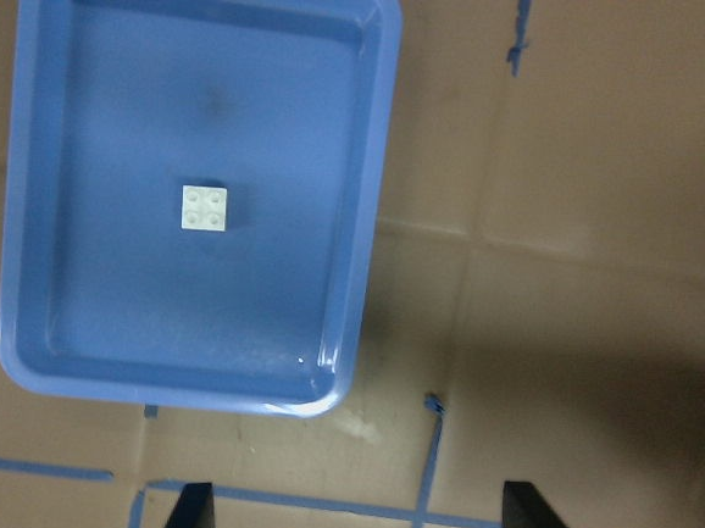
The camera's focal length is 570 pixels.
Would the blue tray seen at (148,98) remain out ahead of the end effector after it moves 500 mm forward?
No.
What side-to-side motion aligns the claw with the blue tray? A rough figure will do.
Left: 143 mm.
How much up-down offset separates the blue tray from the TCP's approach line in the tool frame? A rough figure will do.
Up: 175 mm.
